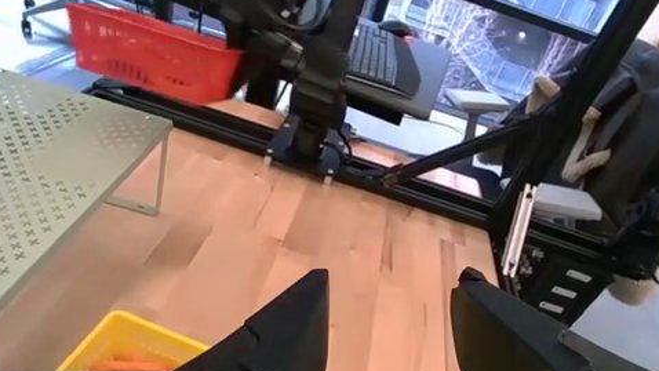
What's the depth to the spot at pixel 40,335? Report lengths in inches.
16.4
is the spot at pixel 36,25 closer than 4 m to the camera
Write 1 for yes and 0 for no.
1
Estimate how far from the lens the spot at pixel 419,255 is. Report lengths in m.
0.662
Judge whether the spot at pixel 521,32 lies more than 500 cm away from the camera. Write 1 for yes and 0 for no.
0
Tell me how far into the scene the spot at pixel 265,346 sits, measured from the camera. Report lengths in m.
0.066
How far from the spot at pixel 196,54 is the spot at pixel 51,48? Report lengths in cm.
264.3
